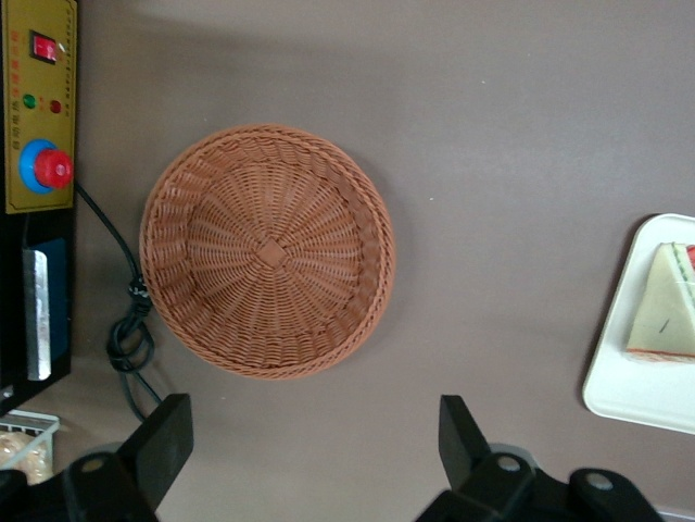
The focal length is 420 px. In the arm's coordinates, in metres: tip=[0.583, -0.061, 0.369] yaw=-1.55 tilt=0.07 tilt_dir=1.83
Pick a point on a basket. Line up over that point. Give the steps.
Basket: at (268, 250)
Going straight down, the gripper lands at: (358, 257)
Offset right in the image ≈ -0.109 m
Offset up in the image ≈ 0.008 m
Image right, in the arm's axes = (cos(yaw), sin(yaw)) = (cos(-1.55), sin(-1.55)) = (0.021, -1.000)
Image up, in the arm's axes = (-sin(yaw), cos(yaw)) = (1.000, 0.021)
Move = offset right × image right + offset up × image up = -0.109 × (0.021, -1.000) + 0.008 × (1.000, 0.021) = (0.006, 0.109) m
New position = tip + move = (0.583, -0.061) + (0.006, 0.109) = (0.589, 0.048) m
Distance to move = √(0.006² + 0.109²) = 0.109 m
Lined up before the move (within 0.02 m)? 0.109 ≥ 0.02, so no
